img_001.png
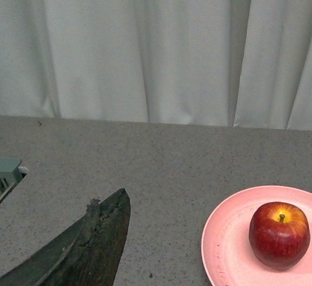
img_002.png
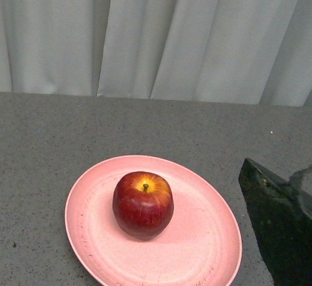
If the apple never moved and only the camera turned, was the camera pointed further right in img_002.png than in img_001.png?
yes
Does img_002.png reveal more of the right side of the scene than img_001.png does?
yes
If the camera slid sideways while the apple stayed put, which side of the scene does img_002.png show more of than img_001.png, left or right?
right
